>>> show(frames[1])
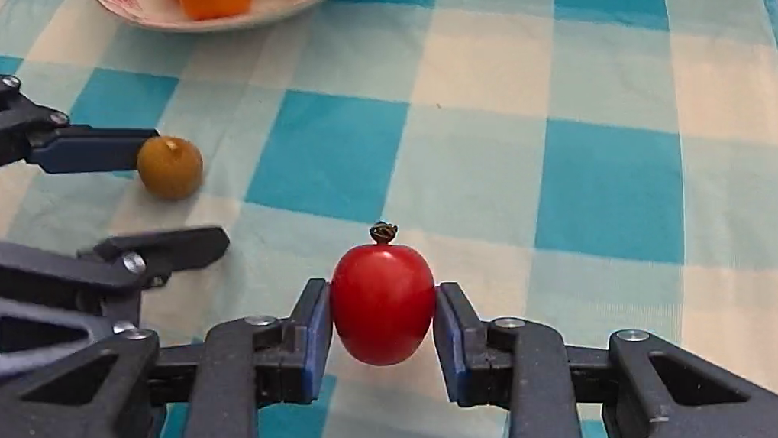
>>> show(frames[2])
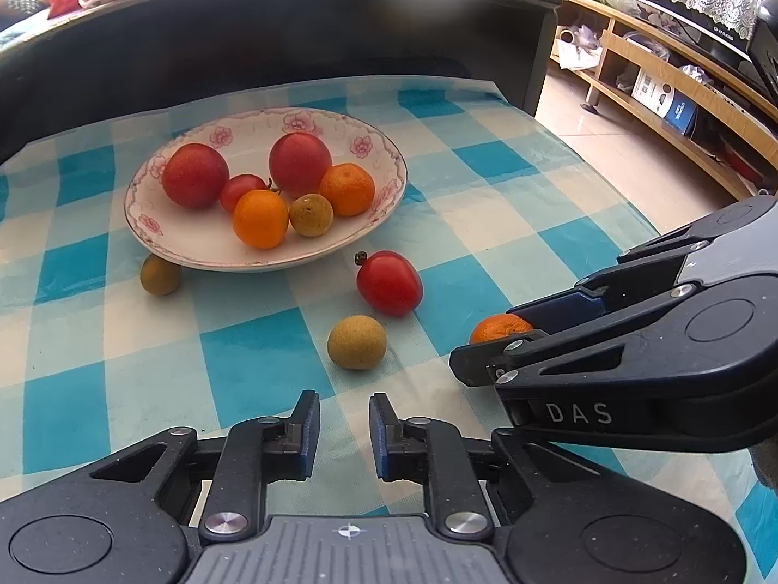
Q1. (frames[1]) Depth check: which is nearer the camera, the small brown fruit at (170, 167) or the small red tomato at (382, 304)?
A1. The small red tomato

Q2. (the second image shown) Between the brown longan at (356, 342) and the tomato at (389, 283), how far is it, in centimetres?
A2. 3.7 centimetres

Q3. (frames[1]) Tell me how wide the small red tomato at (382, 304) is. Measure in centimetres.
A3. 3.0 centimetres

